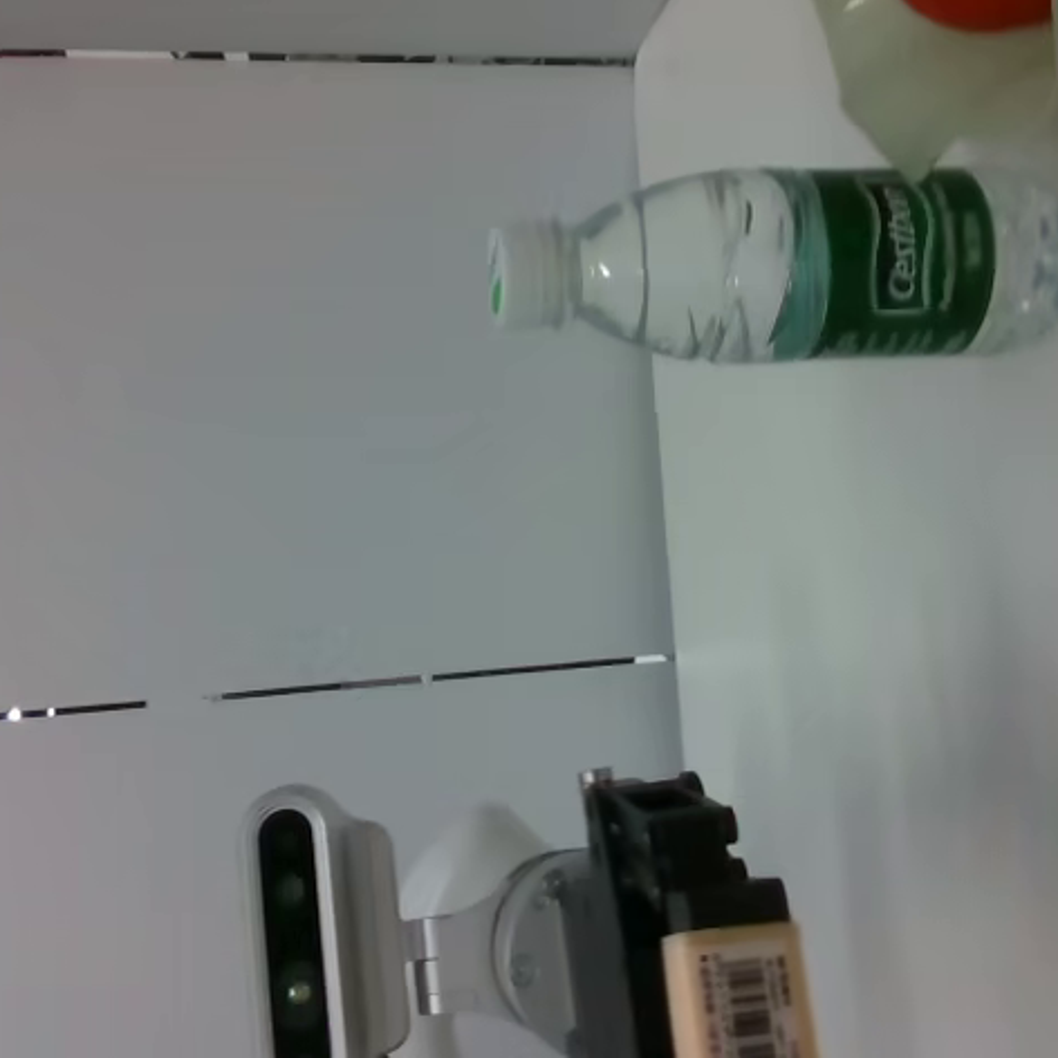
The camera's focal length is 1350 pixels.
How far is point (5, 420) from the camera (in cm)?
83.5
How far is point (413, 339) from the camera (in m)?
0.890
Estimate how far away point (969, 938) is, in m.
0.519
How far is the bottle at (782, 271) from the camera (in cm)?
40.2
